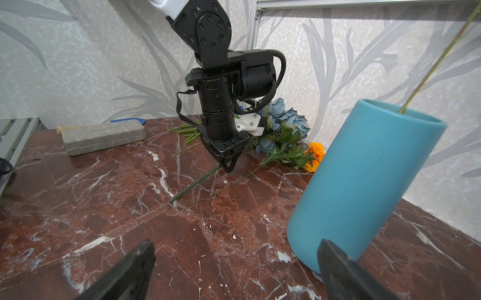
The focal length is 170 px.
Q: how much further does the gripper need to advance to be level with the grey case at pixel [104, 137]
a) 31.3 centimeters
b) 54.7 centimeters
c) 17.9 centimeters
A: a) 31.3 centimeters
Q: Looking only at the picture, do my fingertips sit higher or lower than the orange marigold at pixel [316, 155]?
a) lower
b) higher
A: a) lower
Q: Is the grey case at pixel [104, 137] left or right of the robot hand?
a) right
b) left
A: b) left
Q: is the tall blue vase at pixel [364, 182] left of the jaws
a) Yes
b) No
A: b) No
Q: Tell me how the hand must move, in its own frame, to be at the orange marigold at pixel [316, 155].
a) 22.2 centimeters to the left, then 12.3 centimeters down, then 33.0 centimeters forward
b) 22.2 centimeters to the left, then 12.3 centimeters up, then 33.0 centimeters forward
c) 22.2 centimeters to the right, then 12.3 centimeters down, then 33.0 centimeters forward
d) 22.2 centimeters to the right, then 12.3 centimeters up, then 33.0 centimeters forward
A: c) 22.2 centimeters to the right, then 12.3 centimeters down, then 33.0 centimeters forward
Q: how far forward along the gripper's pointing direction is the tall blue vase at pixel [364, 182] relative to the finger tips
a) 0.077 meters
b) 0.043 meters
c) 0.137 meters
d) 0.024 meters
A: a) 0.077 meters
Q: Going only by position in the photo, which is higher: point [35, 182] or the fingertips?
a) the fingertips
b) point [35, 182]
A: b) point [35, 182]
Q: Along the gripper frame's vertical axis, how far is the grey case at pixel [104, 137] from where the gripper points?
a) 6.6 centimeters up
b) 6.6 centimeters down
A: b) 6.6 centimeters down
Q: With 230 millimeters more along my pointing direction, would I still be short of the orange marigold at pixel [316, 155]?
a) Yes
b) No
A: a) Yes
